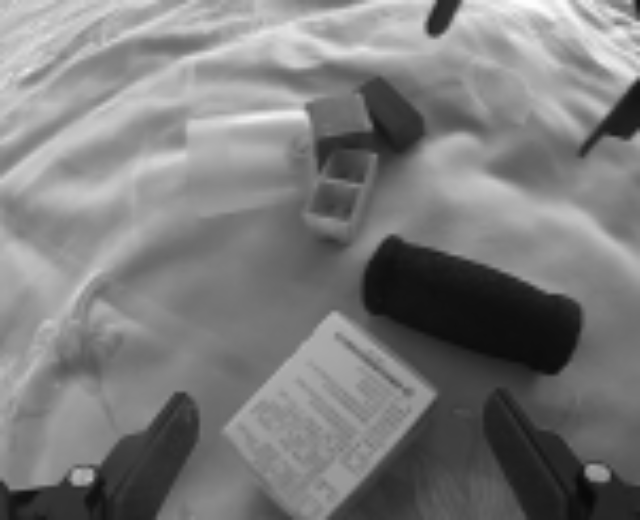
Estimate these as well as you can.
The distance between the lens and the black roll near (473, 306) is 127mm.
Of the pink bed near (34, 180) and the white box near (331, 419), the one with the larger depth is the pink bed.
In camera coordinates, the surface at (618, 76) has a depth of 197mm.
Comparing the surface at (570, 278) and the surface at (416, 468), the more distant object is the surface at (570, 278).
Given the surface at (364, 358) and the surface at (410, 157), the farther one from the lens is the surface at (410, 157).
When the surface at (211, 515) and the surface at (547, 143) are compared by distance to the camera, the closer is the surface at (211, 515).
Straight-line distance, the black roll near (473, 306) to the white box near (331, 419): 65mm.
